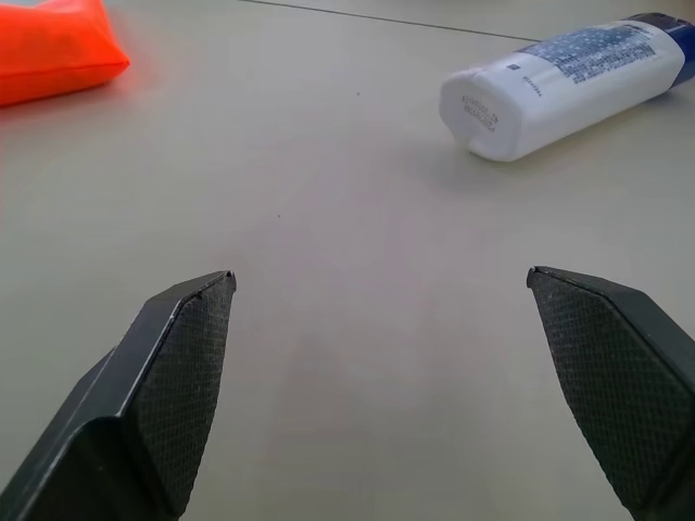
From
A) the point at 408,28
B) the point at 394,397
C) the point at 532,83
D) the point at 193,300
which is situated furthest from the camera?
the point at 408,28

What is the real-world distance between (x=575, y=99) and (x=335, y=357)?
145 mm

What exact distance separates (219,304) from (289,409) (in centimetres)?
3.0

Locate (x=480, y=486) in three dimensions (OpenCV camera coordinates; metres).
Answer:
(0.026, 0.043, 0.081)

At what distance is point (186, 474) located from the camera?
0.068m

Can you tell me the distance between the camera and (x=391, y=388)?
0.362 feet

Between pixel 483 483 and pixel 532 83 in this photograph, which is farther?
pixel 532 83

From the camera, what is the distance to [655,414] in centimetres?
6.1

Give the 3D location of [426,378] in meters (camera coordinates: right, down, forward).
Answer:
(0.022, 0.031, 0.110)

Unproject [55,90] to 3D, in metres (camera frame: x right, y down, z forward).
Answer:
(-0.149, -0.088, 0.221)

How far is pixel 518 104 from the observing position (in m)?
0.163

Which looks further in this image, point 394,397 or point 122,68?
point 122,68

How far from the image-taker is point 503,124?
171 mm

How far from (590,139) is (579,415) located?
165 mm

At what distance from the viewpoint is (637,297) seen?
0.073 metres

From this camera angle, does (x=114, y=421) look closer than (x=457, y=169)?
Yes

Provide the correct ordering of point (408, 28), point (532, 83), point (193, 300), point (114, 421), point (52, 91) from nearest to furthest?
point (114, 421), point (193, 300), point (532, 83), point (52, 91), point (408, 28)

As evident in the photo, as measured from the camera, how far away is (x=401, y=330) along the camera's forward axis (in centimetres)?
12.4

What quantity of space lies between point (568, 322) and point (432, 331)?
1.66 inches

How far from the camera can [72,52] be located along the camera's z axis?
0.213 metres

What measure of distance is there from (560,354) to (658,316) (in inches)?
0.84

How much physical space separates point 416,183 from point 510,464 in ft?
0.394

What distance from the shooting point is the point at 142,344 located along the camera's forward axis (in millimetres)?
65
